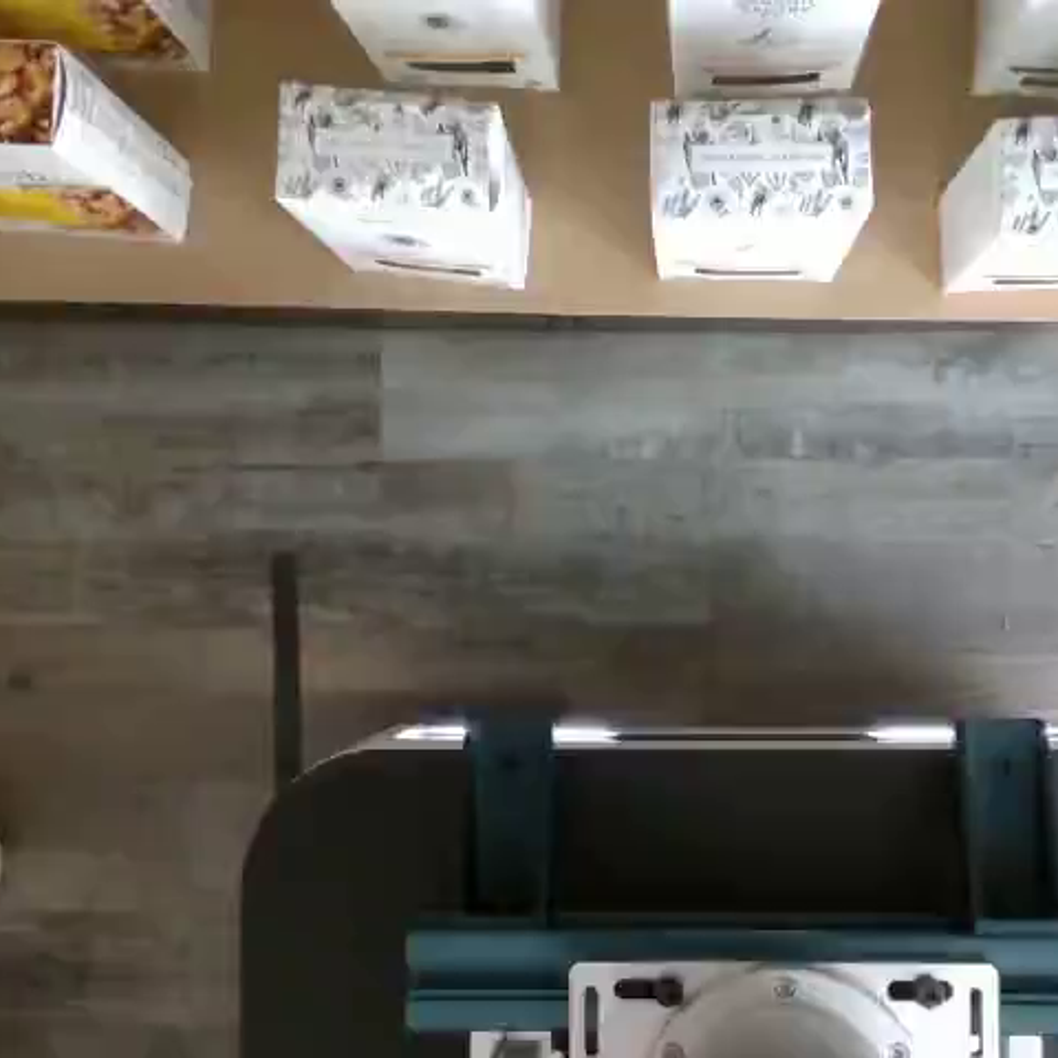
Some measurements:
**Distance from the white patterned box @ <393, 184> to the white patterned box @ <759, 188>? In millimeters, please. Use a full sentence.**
Taking depth into account, the white patterned box @ <759, 188> and the white patterned box @ <393, 184> are 203 mm apart.

